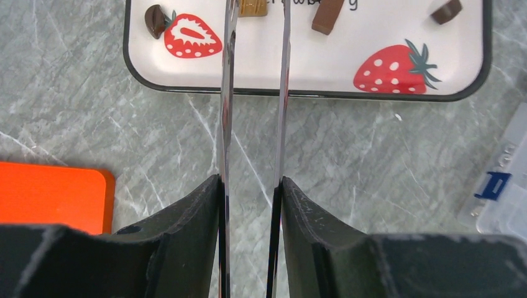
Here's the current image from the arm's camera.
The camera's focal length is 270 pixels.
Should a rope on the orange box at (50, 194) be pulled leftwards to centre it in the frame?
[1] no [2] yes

[1] no

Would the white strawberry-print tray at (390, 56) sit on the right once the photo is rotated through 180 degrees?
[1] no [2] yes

[1] no

